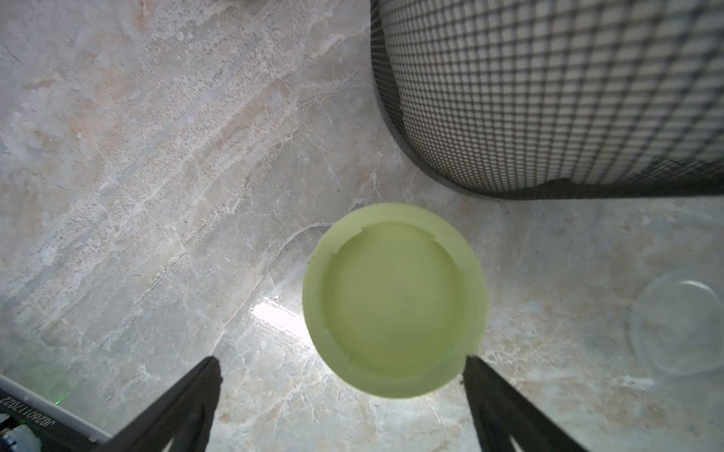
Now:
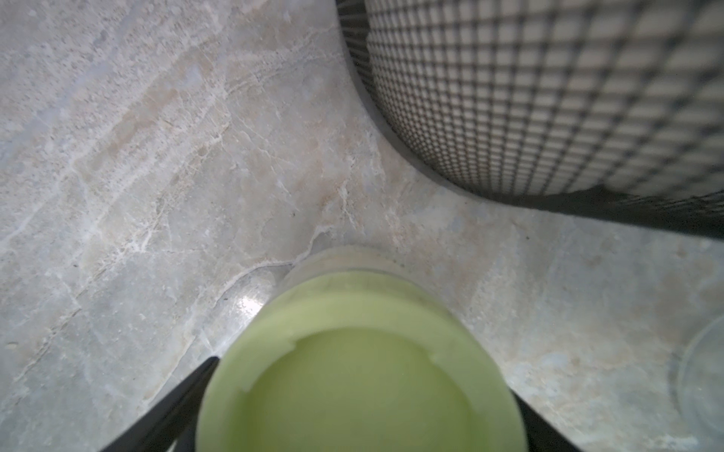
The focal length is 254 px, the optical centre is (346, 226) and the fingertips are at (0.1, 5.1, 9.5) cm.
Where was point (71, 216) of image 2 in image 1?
[187, 187]
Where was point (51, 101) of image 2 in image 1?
[183, 111]
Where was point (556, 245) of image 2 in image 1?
[529, 219]
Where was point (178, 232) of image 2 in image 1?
[257, 201]
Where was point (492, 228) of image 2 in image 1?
[481, 204]
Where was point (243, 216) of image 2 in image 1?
[303, 190]
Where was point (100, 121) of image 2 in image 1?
[213, 125]
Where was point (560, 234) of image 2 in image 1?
[533, 211]
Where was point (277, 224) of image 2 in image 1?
[326, 197]
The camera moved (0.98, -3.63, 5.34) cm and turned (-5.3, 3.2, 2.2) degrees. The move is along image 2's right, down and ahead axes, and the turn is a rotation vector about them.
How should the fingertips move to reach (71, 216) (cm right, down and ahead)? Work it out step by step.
In image 1: (187, 187)
Lens distortion: small
With the camera's turn undone = (187, 187) rotated by (5.3, -3.2, -2.2) degrees = (161, 167)
Disparity in x = 161 - 71 = 90 px
Pixels from centre = 161 - 346 = -185 px
Depth = (focal length * move right - pixels from centre * move ahead) / disparity = (254 * 0.98 - (-185) * 5.34) / 90 = (248.92 - (-987.9)) / 90 = 1236.82 / 90 = 13.7 cm
Right of the camera = (x - centre x) * depth / focal length = (71 - 346) * 13.7 / 254 = -14.8 cm
Down from the camera = (y - centre y) * depth / focal length = (216 - 226) * 13.7 / 254 = -0.5 cm
Offset = (right, down, depth) - fingertips = (-14.8, -0.5, 13.7) - (0.1, 5.1, 9.5) = (-14.9, -5.6, 4.2) cm
Between the fingers? no
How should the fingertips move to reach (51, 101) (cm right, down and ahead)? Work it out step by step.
In image 1: (183, 111)
Lens distortion: small
With the camera's turn undone = (183, 111) rotated by (5.3, -3.2, -2.2) degrees = (148, 83)
Disparity in x = 148 - 51 = 97 px
Pixels from centre = 148 - 346 = -198 px
Depth = (focal length * move right - pixels from centre * move ahead) / disparity = (254 * 0.98 - (-198) * 5.34) / 97 = (248.92 - (-1057.32)) / 97 = 1306.24 / 97 = 13.5 cm
Right of the camera ≈ -15.7 cm
Down from the camera ≈ -6.3 cm
Offset = (right, down, depth) - fingertips = (-15.7, -6.3, 13.5) - (0.1, 5.1, 9.5) = (-15.8, -11.4, 4.0) cm
Between the fingers? no
